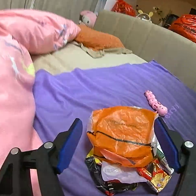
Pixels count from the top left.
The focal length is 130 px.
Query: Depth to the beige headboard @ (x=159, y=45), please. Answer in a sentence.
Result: The beige headboard @ (x=159, y=45) sits 864mm from the camera.
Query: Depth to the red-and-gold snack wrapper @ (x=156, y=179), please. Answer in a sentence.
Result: The red-and-gold snack wrapper @ (x=156, y=179) sits 184mm from the camera.
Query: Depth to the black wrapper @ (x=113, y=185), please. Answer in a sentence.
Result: The black wrapper @ (x=113, y=185) sits 173mm from the camera.
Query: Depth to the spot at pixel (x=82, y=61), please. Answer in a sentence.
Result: The spot at pixel (x=82, y=61) sits 618mm from the camera.
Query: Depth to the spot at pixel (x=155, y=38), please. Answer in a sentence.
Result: The spot at pixel (x=155, y=38) sits 880mm from the camera.
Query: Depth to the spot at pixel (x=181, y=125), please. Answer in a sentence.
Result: The spot at pixel (x=181, y=125) sits 379mm from the camera.
